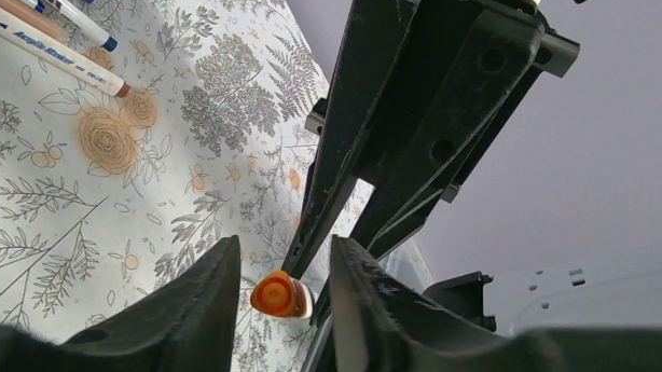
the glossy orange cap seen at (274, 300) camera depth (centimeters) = 14
